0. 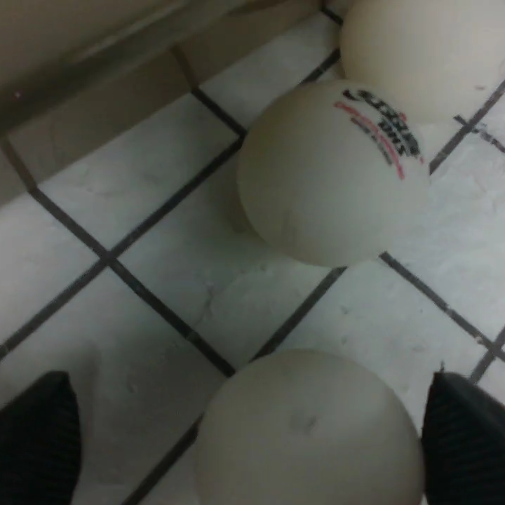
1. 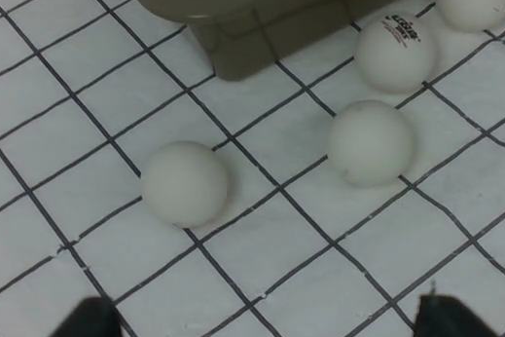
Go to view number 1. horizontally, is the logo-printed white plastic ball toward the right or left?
right
